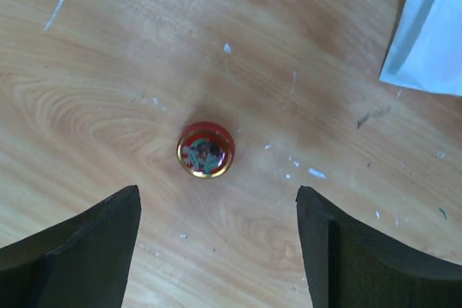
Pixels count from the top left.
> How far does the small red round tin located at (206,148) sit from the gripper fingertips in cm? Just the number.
2.4
